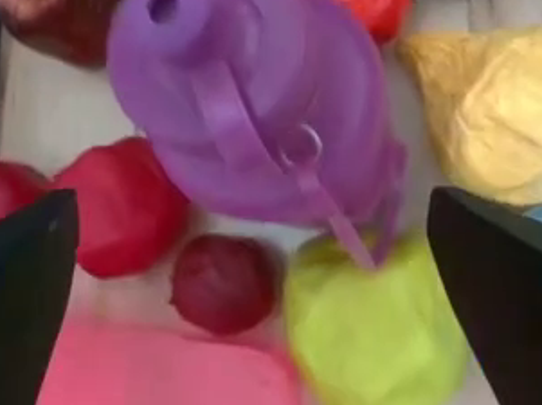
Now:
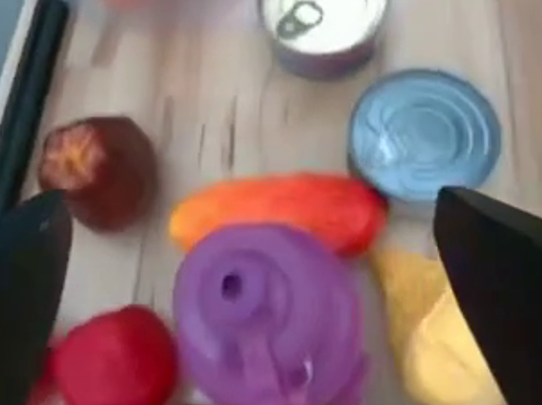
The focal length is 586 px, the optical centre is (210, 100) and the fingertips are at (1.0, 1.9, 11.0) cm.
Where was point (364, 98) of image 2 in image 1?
out of view
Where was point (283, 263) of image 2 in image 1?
out of view
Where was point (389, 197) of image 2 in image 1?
out of view
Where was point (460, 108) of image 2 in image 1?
out of view
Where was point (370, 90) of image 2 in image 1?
out of view
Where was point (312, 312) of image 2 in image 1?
[294, 49]
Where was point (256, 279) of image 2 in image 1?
out of view
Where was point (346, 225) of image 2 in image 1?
[365, 4]
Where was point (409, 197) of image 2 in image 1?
out of view
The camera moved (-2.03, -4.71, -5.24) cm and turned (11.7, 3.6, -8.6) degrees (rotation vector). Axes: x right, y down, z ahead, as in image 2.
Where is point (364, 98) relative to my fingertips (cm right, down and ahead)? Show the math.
Match in image 1: out of view, so can't triangulate
Estimated depth: about 35.6 cm
Right of the camera = (x - centre x) * depth / focal length = (364 - 210) * 35.6 / 586 = 9.4 cm
Down from the camera = (y - centre y) * depth / focal length = (98 - 100) * 35.6 / 586 = -0.1 cm
From the fingertips = (right, down, depth) - fingertips = (9.4, -0.1, 35.6) - (1.0, 1.9, 11.0) = (8.4, -2.0, 24.6) cm
Between the fingers? no
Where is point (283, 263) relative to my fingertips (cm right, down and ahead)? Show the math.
Match in image 1: out of view, so can't triangulate
Estimated depth: about 17.5 cm
Right of the camera = (x - centre x) * depth / focal length = (283 - 210) * 17.5 / 586 = 2.2 cm
Down from the camera = (y - centre y) * depth / focal length = (263 - 100) * 17.5 / 586 = 4.9 cm
From the fingertips = (right, down, depth) - fingertips = (2.2, 4.9, 17.5) - (1.0, 1.9, 11.0) = (1.2, 3.0, 6.5) cm
Between the fingers? no
